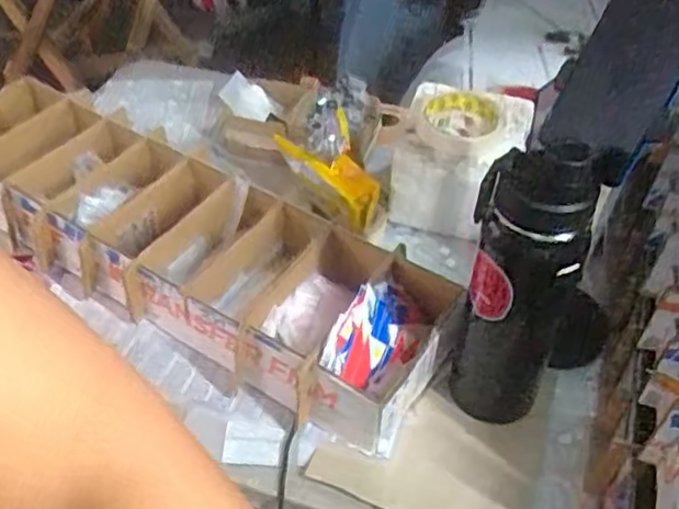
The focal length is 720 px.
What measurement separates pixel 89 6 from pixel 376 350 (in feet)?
7.666

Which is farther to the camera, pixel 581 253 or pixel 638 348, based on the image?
pixel 638 348

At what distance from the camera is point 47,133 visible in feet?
3.131

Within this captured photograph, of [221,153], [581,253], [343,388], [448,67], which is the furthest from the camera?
[448,67]

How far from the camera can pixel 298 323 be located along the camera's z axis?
68.1cm

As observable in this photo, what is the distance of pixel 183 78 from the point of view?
111.4cm

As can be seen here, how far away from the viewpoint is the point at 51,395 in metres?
0.254

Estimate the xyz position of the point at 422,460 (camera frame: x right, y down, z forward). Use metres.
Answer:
(0.072, 0.177, 0.621)

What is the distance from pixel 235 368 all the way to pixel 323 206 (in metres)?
0.241

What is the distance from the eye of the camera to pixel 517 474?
60.9 centimetres

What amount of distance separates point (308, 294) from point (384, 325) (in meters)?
0.088

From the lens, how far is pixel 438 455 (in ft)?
2.050

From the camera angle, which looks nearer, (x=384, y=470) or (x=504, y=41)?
(x=384, y=470)

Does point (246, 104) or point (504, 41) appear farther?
point (504, 41)

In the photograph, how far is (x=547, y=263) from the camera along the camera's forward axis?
511 mm

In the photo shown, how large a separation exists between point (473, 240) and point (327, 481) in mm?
338

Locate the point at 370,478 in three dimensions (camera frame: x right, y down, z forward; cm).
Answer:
(2.6, 18.8, 60.5)

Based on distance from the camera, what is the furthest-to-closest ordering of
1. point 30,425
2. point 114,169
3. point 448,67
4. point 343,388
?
point 448,67, point 114,169, point 343,388, point 30,425

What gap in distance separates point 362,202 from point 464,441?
0.292m

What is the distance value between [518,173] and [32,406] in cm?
35.0

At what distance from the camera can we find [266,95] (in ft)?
3.198

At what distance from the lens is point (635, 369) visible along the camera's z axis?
62.4cm

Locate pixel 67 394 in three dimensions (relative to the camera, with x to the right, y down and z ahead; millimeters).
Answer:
(-98, 50, 259)
